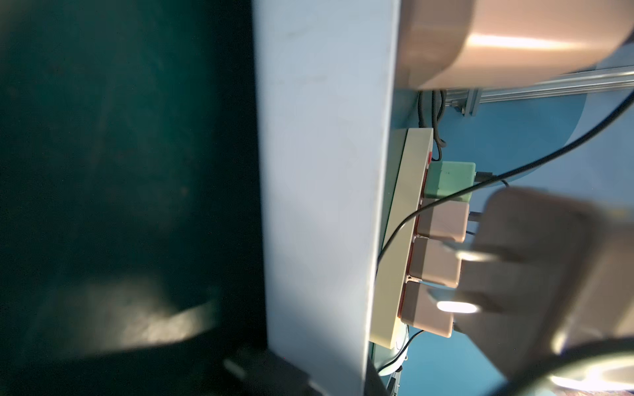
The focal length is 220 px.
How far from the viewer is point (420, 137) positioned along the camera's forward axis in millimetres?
263

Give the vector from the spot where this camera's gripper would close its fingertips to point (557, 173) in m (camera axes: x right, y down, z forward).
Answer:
(0.610, -0.150, 0.457)

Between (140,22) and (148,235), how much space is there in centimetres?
3.8

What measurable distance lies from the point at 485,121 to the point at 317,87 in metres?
0.780

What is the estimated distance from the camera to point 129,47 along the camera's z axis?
40mm

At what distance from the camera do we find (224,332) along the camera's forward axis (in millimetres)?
69

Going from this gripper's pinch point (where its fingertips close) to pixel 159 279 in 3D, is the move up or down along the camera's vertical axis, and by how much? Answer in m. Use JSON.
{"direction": "up", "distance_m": 0.037}

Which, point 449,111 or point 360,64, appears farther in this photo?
point 449,111

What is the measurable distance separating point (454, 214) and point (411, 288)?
0.269 feet

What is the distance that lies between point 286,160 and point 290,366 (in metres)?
0.048

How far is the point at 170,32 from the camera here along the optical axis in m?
0.045

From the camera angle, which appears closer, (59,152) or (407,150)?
(59,152)

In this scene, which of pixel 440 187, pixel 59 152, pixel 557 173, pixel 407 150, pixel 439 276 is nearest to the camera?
pixel 59 152

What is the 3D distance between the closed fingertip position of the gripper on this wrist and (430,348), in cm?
77.0

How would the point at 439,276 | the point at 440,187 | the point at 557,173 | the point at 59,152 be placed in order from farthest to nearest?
1. the point at 557,173
2. the point at 440,187
3. the point at 439,276
4. the point at 59,152

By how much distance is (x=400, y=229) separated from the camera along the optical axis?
243 millimetres

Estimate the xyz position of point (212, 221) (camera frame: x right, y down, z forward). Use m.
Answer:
(-0.027, 0.001, 0.059)

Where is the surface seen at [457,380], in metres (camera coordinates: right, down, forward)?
(0.426, 0.452, 0.650)

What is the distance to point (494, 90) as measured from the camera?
58.3 cm

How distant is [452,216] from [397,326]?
0.119m

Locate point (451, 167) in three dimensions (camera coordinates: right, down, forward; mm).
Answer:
(150, -49, 240)

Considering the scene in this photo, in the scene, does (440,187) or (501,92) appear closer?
(440,187)

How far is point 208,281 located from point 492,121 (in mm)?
797

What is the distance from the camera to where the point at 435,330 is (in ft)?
0.675

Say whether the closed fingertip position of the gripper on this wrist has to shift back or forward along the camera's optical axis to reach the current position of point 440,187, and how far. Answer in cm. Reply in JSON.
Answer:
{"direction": "forward", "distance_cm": 14.4}

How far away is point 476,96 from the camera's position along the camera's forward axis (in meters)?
0.569

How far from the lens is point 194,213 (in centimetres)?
5.5
